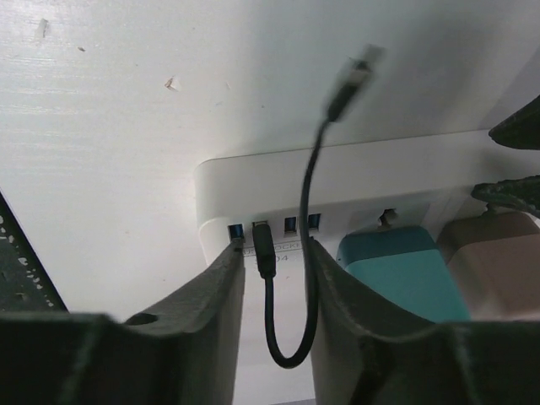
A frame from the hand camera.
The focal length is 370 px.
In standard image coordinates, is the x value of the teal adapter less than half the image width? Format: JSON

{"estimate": "no"}

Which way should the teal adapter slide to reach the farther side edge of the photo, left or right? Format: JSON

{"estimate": "left"}

